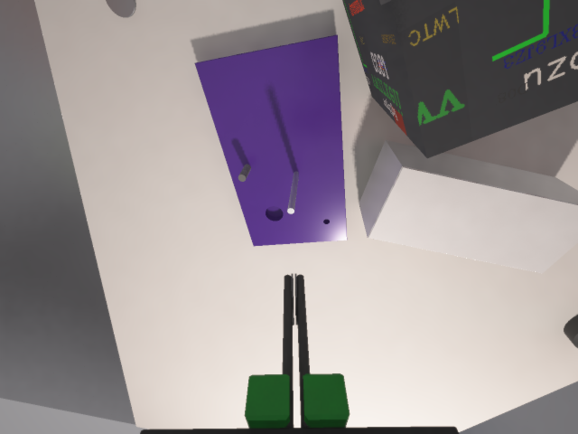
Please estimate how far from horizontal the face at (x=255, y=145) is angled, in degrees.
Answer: 0 degrees
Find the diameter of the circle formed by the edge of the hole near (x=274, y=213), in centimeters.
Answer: 2 centimeters
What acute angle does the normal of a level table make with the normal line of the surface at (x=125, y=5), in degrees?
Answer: 0 degrees
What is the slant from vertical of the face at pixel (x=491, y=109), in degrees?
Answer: 90 degrees
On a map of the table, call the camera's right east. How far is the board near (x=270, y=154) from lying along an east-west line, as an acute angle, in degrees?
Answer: 81 degrees
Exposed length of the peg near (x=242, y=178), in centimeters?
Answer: 2 centimeters
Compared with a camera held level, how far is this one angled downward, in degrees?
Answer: 54 degrees
